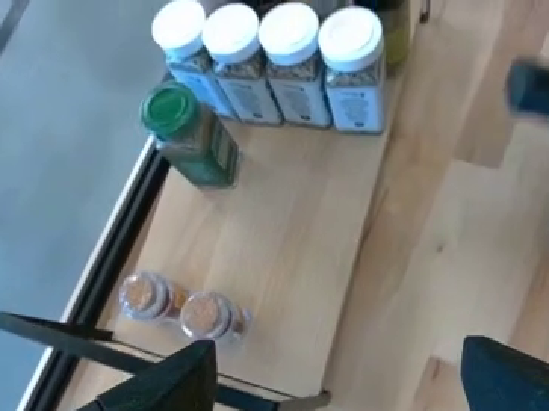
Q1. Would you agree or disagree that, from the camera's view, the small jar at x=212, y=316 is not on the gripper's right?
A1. agree

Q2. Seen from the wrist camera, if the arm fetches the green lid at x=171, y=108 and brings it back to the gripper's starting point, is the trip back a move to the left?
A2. no

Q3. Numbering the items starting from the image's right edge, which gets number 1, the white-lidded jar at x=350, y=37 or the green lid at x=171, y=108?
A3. the white-lidded jar

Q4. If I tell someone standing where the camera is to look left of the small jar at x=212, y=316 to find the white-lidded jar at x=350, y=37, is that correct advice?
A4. no

